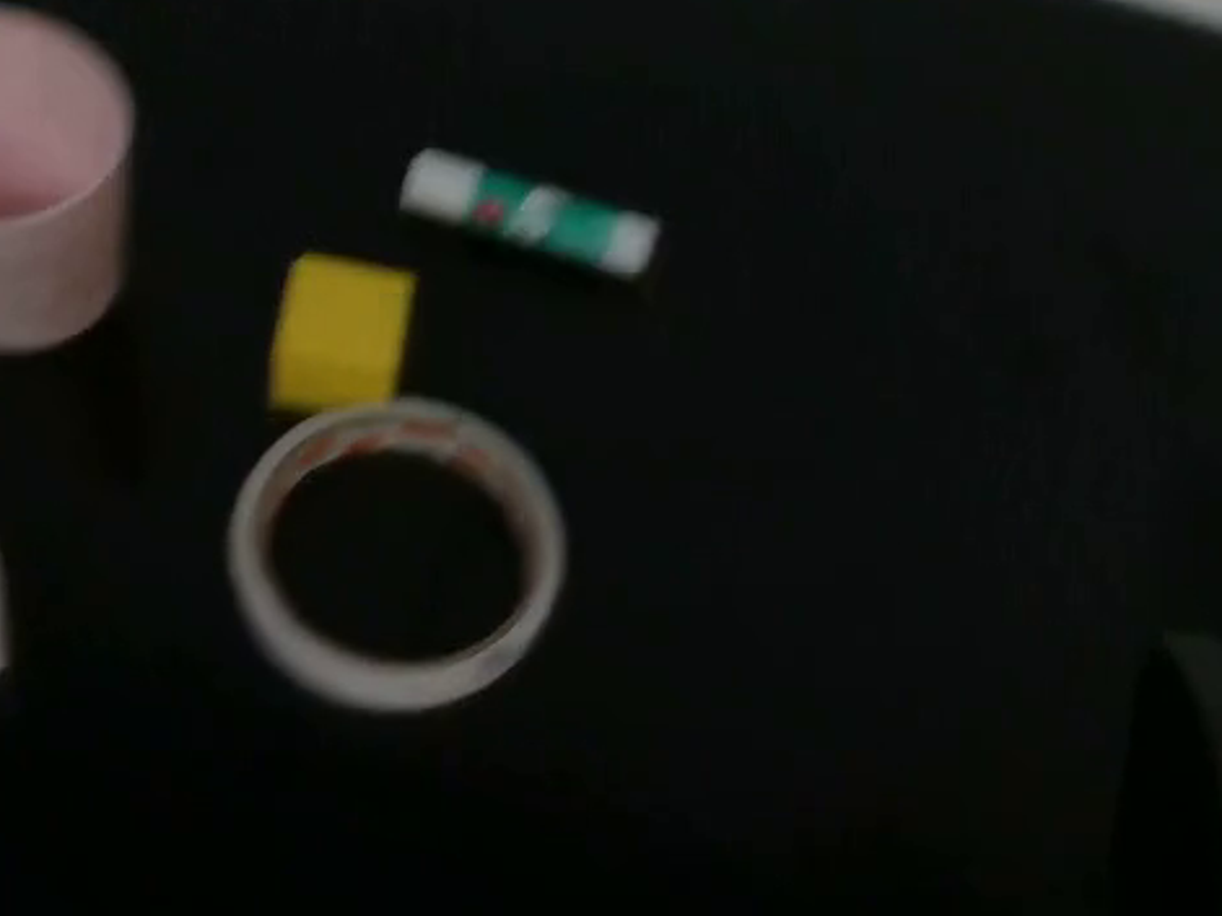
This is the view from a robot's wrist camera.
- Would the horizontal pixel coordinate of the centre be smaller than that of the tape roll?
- No
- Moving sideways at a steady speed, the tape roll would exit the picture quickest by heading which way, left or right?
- Left
